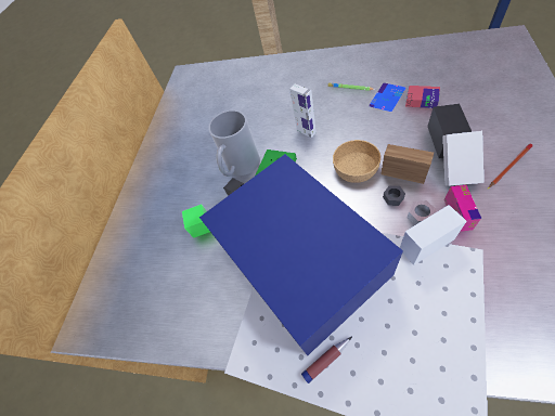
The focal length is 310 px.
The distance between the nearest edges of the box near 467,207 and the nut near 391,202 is 66 mm.
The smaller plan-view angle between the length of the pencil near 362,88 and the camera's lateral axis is 22°.
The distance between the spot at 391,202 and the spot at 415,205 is 40 mm.
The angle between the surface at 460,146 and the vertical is 51°.
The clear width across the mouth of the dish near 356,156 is 86 mm.
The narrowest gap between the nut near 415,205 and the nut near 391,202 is 19 mm.
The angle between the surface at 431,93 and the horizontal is 0°.
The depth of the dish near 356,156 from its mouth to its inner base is 28 mm.
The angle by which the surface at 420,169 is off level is 90°.
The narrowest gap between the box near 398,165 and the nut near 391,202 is 28 mm.
